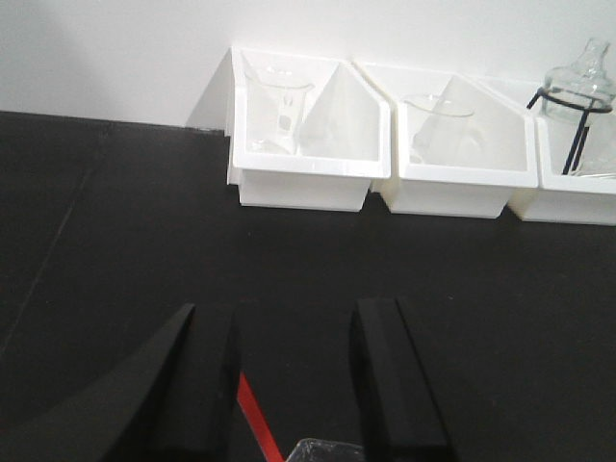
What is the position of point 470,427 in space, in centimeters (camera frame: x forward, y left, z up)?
(6.9, -2.5, -3.1)

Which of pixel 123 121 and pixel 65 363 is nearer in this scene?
pixel 65 363

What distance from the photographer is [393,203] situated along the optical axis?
0.509 metres

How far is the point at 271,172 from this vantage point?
17.84 inches

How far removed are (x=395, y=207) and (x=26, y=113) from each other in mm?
464

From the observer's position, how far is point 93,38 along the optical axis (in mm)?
569

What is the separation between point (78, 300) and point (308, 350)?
0.166 meters

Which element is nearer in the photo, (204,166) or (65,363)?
(65,363)

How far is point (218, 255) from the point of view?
0.407m

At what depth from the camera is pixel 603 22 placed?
663 mm

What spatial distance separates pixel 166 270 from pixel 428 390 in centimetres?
32.7

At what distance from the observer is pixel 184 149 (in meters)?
0.573

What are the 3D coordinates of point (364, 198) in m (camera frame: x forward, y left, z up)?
(0.496, -0.070, 0.011)

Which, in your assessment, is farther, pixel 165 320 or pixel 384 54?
pixel 384 54

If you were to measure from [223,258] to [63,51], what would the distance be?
35.7cm

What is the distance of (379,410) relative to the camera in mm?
78

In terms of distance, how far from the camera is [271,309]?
1.181 ft
